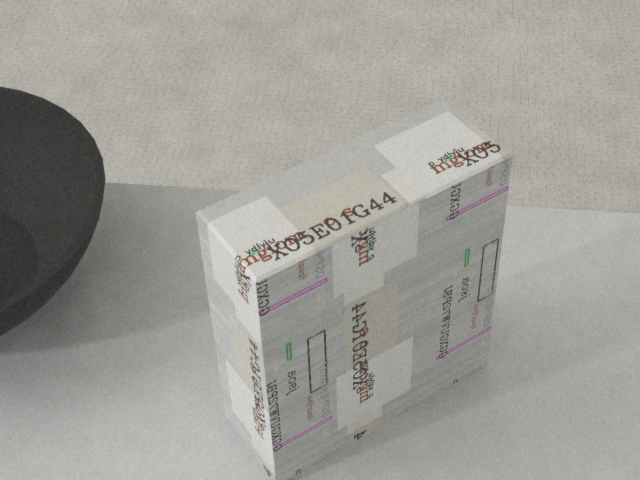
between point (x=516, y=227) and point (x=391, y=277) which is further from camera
point (x=516, y=227)
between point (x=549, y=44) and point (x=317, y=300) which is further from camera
point (x=549, y=44)
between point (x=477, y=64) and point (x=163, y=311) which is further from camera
point (x=477, y=64)
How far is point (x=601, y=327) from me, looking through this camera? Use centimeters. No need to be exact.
36
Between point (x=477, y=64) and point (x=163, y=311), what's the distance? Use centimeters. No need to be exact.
133
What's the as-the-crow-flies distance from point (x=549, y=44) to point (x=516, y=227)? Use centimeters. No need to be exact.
133
